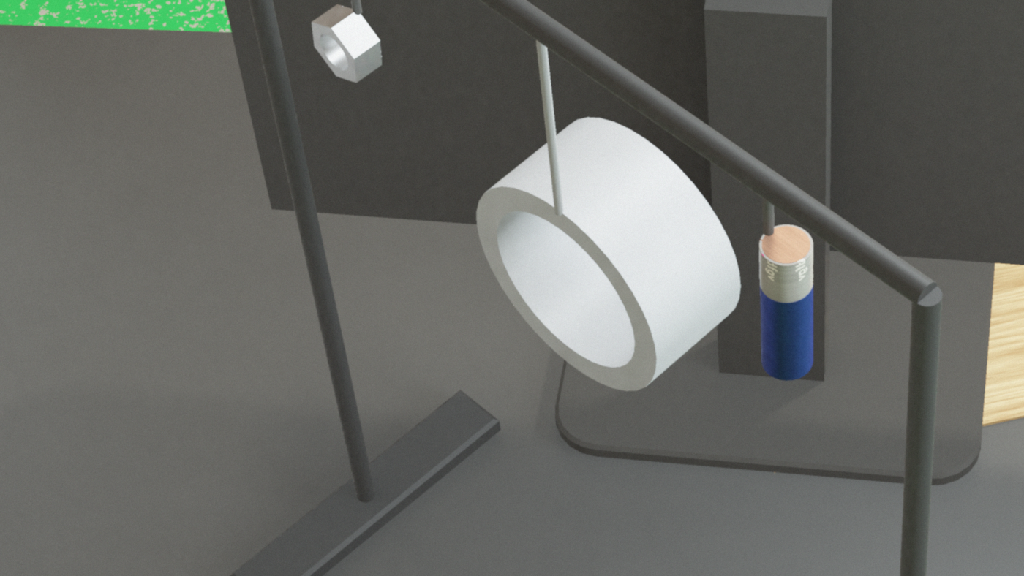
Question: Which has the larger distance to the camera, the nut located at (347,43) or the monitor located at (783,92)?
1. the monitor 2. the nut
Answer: 1

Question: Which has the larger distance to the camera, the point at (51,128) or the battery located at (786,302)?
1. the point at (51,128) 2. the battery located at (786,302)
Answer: 1

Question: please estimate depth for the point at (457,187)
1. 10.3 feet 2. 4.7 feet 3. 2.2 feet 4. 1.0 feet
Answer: 2

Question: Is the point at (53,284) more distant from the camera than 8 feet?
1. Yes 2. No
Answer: 2

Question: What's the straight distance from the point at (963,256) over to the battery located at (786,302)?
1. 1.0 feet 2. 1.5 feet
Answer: 2

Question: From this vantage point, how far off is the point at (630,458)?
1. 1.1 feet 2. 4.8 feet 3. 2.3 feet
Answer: 2

